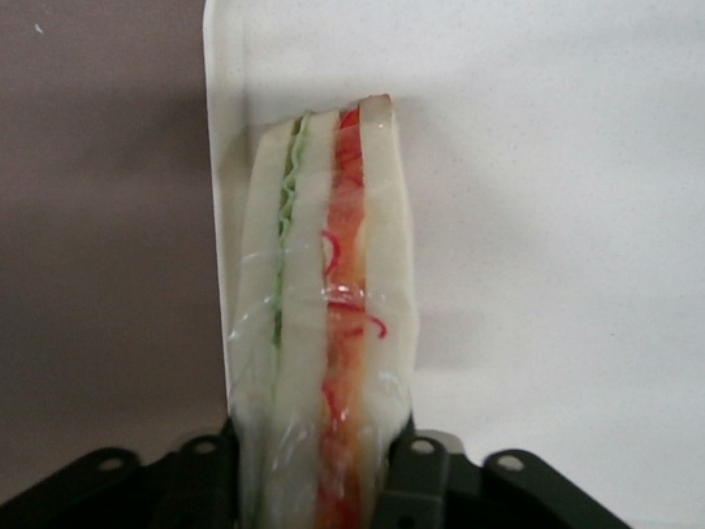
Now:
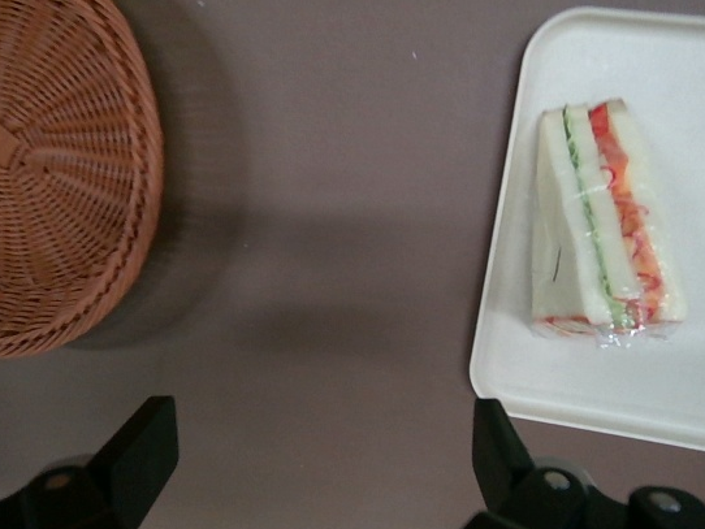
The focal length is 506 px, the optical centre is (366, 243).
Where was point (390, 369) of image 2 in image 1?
hidden
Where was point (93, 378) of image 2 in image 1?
out of view
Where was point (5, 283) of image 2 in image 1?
out of view
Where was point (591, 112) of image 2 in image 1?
[341, 118]
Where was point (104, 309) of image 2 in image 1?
out of view
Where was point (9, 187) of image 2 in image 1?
out of view
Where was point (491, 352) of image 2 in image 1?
hidden
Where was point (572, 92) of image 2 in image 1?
[313, 85]
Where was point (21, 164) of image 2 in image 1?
out of view
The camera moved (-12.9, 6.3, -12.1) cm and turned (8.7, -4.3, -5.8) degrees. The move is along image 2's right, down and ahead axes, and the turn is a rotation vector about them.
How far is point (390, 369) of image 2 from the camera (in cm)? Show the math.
In image 1: hidden, so can't triangulate
Depth ≈ 36.8 cm
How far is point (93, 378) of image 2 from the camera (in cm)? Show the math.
In image 1: out of view, so can't triangulate
Depth ≈ 40.8 cm
